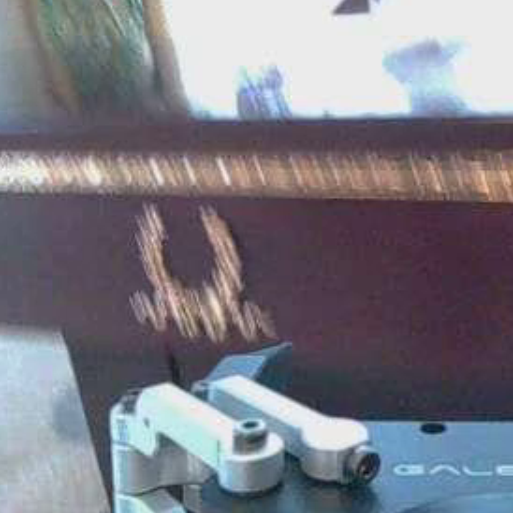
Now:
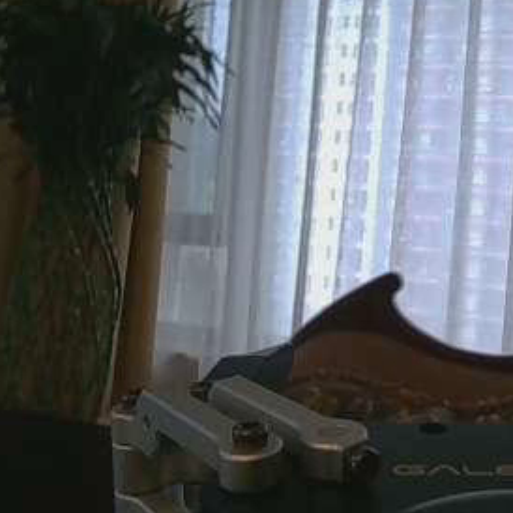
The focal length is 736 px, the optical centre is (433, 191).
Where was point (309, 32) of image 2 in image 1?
out of view
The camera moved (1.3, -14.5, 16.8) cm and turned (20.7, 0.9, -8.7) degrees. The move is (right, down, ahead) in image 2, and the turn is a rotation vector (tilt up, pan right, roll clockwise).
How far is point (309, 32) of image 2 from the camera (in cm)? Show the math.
Match in image 1: out of view, so can't triangulate
Depth ≈ 272.5 cm
